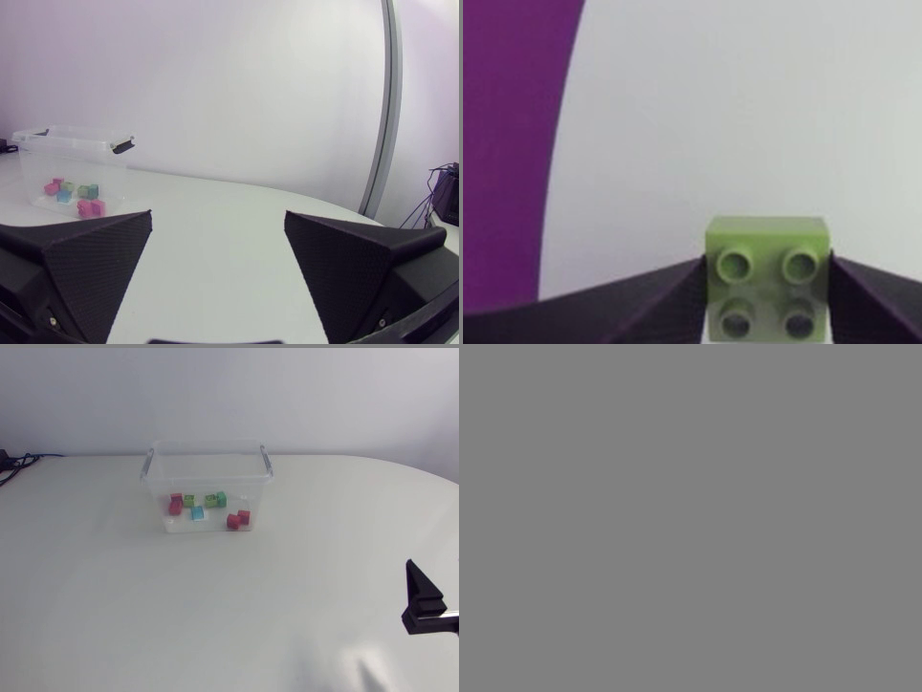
- camera-to-light green duplo brick at 768,247 distance: 106 millimeters.
- camera-to-point 819,295 distance: 106 millimeters.
- camera-to-point 911,13 distance: 201 millimeters.
- camera-to-point 720,24 distance: 212 millimeters.
- camera-to-point 877,333 distance: 66 millimeters.
- camera-to-point 696,146 distance: 207 millimeters.
- point 479,172 distance to camera: 218 millimeters.
- Euclidean point 877,333–the light green duplo brick at 768,247: 42 millimeters.
